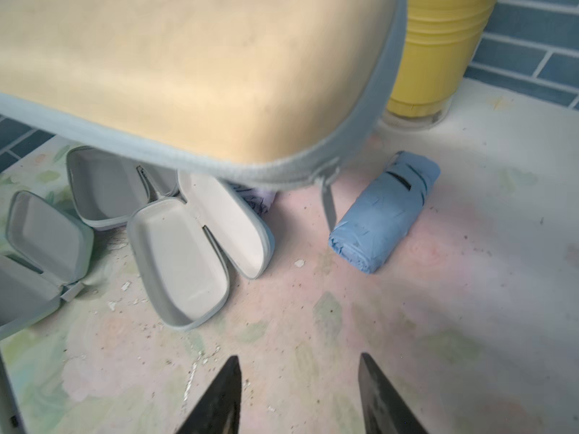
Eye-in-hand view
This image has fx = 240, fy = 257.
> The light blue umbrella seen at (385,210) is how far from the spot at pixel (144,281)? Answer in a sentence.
The straight-line distance between the spot at pixel (144,281) and the light blue umbrella seen at (385,210) is 28.2 centimeters.
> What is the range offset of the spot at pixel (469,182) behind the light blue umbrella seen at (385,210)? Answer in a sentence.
The camera's distance to the spot at pixel (469,182) is greater than its distance to the light blue umbrella seen at (385,210) by 4.9 centimeters.
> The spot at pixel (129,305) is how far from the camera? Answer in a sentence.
Seen from the camera, the spot at pixel (129,305) lies at a depth of 29.8 centimeters.
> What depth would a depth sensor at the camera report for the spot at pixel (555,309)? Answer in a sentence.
The camera sees the spot at pixel (555,309) at a depth of 23.0 centimeters.
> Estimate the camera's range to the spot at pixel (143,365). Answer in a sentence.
The spot at pixel (143,365) is at a depth of 26.1 centimeters.
